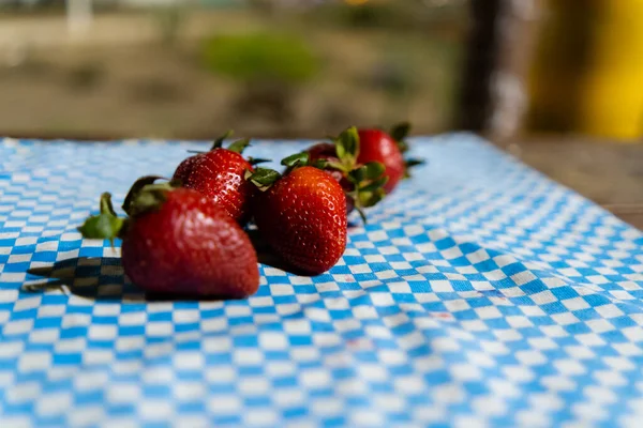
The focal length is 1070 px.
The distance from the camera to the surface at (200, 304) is 30.6 cm.
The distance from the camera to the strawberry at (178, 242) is 29.4 cm.
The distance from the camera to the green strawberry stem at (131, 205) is 30.1 cm.
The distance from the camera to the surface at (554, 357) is 29.2 cm.
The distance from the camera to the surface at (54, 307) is 30.0 cm.
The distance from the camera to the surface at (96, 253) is 33.8 cm.
